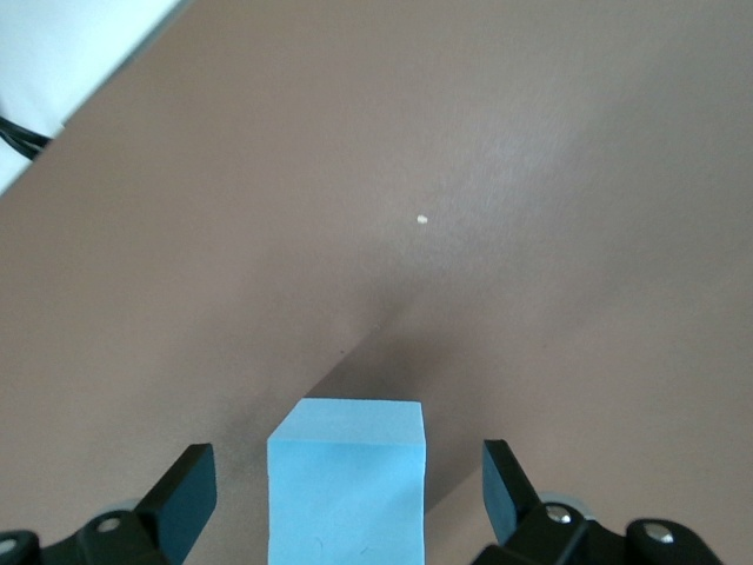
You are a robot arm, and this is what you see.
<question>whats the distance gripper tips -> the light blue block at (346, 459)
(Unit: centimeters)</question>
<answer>1.0 centimetres</answer>
